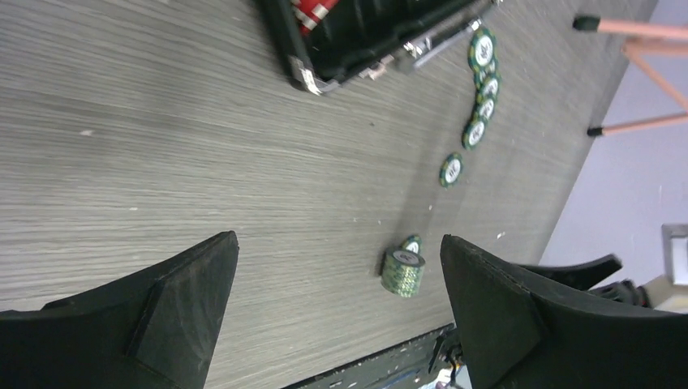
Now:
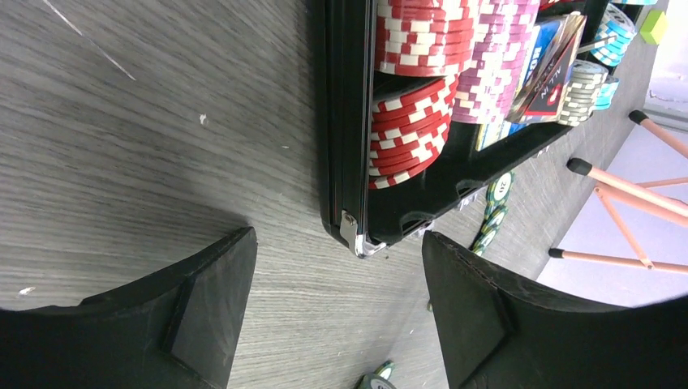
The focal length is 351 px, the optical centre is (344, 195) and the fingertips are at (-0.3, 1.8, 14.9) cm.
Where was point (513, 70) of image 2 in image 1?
out of view
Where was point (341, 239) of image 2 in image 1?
[296, 81]
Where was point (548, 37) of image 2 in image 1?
out of view
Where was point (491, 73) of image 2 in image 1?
out of view
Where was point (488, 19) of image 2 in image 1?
out of view
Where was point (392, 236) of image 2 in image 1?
[334, 70]
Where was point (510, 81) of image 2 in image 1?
out of view
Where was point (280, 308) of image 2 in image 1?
[279, 166]
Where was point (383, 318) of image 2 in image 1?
[390, 188]
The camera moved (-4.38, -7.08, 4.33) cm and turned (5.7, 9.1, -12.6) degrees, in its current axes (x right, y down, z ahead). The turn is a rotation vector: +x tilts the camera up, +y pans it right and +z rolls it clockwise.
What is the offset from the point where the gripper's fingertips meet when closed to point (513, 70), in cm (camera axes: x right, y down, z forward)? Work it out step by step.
Same point in image 1: out of view, so can't triangulate
Depth by eye: about 14.3 cm
Right of the camera: about 7.0 cm
Down from the camera: about -5.2 cm
Offset = (right, down, depth) - fingertips = (7.0, -5.2, 14.3) - (-0.3, 1.8, 14.9) = (7.3, -7.0, -0.6) cm
Between the fingers? no
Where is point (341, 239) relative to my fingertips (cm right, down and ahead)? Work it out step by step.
Same point in image 1: (296, 81)
Lens distortion: small
Corrected for the turn = (296, 81) rotated by (-5.7, -9.1, 12.6) degrees = (263, 102)
Shift in y = 102 - 239 = -137 px
Pixels from centre = 102 - 195 = -93 px
Depth = (focal length * move down - pixels from centre * move ahead) / shift = (351 * (-7.08) - (-93) * 4.33) / (-137) = (-2485.08 - (-402.69)) / (-137) = -2082.39 / (-137) = 15.2 cm
Right of the camera = (x - centre x) * depth / focal length = (341 - 344) * 15.2 / 351 = -0.1 cm
Down from the camera = (y - centre y) * depth / focal length = (239 - 195) * 15.2 / 351 = 1.9 cm
Offset = (right, down, depth) - fingertips = (-0.1, 1.9, 15.2) - (-0.3, 1.8, 14.9) = (0.2, 0.1, 0.3) cm
Between the fingers? yes
